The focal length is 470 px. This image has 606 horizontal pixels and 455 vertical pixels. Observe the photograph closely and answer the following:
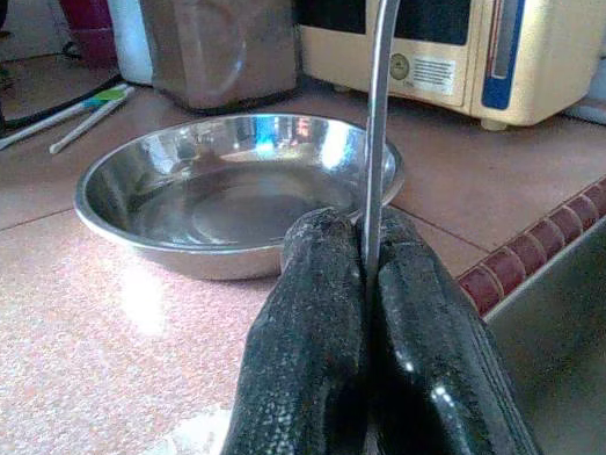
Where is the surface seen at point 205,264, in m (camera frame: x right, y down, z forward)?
(-0.038, 0.014, 0.184)

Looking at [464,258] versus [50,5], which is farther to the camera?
[50,5]

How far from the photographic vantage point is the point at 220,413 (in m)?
0.148

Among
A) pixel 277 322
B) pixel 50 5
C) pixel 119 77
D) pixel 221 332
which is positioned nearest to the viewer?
pixel 277 322

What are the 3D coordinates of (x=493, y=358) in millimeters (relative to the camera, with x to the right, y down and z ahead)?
(24, 17, 60)

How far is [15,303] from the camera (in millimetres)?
202

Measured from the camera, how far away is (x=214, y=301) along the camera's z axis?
0.644 ft

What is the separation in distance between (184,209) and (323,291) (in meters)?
0.207

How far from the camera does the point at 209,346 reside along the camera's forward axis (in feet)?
0.573

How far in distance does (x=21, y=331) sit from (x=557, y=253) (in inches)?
9.59

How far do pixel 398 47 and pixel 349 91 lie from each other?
9.6cm

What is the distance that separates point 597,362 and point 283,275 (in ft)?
1.047

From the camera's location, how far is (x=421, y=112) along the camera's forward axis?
0.368m

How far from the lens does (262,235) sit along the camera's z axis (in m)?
0.239

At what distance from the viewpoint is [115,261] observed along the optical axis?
0.224 m

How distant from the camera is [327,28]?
0.370 meters

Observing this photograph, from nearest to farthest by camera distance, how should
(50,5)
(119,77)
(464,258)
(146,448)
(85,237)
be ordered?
1. (146,448)
2. (464,258)
3. (85,237)
4. (119,77)
5. (50,5)

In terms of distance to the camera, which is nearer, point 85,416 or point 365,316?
point 365,316

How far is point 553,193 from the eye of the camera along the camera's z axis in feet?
0.837

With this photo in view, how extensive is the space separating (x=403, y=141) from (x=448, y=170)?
0.051 meters

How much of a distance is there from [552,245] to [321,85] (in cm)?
27.8

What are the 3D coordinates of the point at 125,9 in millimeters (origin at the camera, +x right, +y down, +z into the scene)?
(-171, -210, 436)

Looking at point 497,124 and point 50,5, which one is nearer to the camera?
point 497,124
